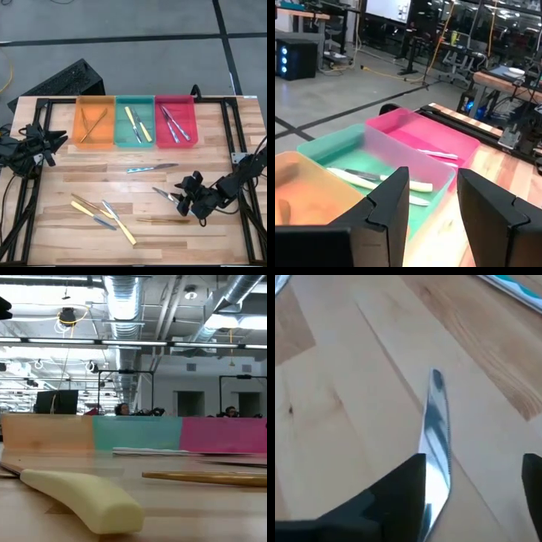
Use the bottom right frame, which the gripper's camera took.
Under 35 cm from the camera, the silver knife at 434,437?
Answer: Yes.
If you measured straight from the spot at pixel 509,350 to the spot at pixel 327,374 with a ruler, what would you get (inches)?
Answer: 5.1 in.
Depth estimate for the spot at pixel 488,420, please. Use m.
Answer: 0.154 m.
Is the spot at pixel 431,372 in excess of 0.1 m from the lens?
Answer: Yes.
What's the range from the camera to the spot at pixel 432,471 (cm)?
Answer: 14.9 cm.
